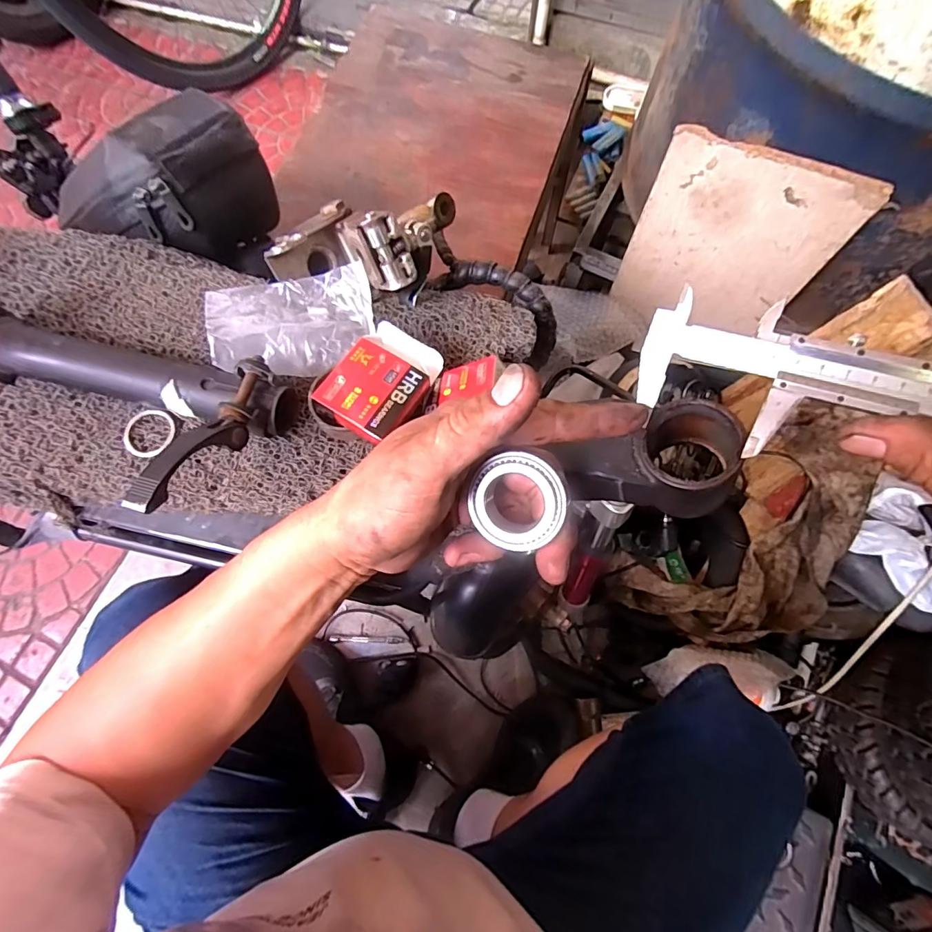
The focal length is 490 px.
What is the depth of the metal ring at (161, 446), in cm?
34.3
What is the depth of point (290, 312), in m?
0.330
